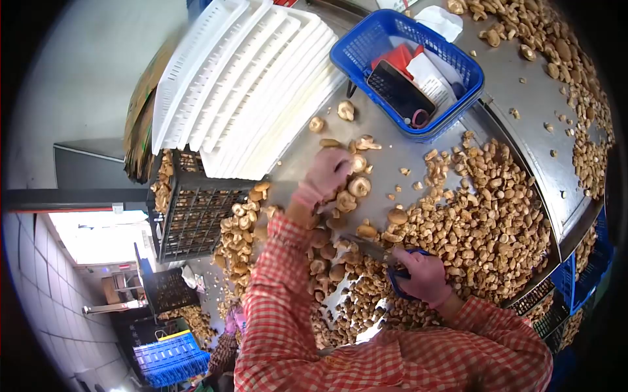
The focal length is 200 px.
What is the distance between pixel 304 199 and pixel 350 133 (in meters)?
0.215

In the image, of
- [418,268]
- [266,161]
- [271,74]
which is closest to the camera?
[418,268]

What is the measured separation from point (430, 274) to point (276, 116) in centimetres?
45.8

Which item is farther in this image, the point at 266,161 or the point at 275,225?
the point at 266,161

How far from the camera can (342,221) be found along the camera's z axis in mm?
468

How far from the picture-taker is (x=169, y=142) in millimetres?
363

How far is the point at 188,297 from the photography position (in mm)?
1015

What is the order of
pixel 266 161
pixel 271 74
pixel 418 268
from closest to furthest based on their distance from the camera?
1. pixel 418 268
2. pixel 271 74
3. pixel 266 161

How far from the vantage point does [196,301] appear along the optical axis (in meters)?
1.046

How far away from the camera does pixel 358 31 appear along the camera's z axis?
0.305 meters

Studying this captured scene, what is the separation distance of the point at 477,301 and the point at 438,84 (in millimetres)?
413

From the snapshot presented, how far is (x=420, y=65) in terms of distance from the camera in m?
0.288

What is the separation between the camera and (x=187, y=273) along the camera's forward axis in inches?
40.28

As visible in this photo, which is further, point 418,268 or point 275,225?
point 275,225

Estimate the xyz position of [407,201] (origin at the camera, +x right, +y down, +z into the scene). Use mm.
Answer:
(200, 15, 397)

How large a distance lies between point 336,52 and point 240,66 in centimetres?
19.5

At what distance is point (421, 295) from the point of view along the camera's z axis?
302 mm

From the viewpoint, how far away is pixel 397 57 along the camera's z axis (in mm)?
316

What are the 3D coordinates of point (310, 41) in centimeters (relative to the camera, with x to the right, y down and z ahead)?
(-0.8, -30.2, 31.1)

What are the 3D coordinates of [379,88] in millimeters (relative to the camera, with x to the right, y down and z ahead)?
(155, -250, 410)

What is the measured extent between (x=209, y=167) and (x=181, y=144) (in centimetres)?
11.6

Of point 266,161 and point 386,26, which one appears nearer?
point 386,26

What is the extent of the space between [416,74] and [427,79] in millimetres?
23
